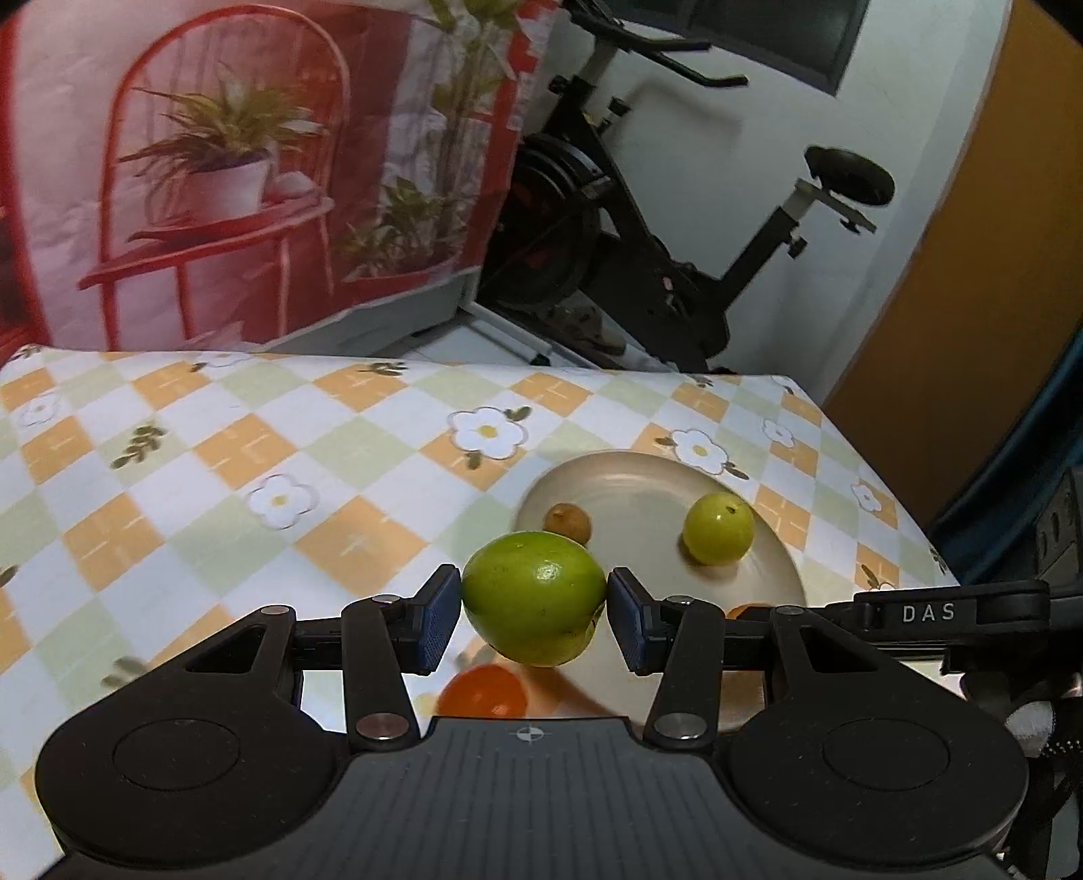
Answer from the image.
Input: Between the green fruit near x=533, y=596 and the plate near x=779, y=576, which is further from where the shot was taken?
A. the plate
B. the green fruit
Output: A
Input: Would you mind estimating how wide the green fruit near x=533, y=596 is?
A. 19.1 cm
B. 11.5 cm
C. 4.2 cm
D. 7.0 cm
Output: C
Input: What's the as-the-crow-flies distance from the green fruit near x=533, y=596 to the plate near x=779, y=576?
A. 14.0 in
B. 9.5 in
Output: B
